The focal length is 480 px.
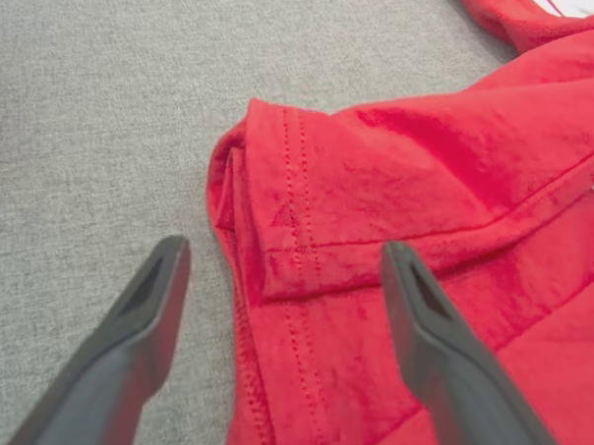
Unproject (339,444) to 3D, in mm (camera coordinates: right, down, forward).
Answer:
(12, 61, 131)

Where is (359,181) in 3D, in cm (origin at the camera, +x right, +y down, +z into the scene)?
(1.9, -1.3, 15.0)

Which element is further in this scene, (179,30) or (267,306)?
(179,30)

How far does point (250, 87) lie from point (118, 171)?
79 millimetres

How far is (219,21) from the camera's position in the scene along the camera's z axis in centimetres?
26.8

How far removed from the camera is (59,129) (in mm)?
193

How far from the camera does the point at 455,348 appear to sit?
0.079m

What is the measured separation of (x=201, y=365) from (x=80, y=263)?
0.178 feet

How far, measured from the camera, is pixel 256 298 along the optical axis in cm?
14.4

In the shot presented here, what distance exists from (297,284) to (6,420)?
9.0 centimetres

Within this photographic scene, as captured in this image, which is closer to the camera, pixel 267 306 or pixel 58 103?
pixel 267 306

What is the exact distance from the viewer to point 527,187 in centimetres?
17.0

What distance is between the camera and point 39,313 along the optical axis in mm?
144

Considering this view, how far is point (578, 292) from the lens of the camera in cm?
16.0

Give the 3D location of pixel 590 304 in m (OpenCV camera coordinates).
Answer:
(0.092, 0.026, 0.155)

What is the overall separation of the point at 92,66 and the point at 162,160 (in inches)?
2.88

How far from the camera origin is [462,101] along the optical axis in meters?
0.179

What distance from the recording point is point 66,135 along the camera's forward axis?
0.192 meters

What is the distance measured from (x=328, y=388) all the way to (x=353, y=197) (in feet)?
0.187

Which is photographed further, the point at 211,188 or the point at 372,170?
the point at 211,188

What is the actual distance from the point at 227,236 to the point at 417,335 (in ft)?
0.301

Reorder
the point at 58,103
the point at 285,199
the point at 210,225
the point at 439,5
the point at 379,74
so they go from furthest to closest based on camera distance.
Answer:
the point at 439,5 > the point at 379,74 > the point at 58,103 > the point at 210,225 > the point at 285,199

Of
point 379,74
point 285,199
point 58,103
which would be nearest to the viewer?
point 285,199
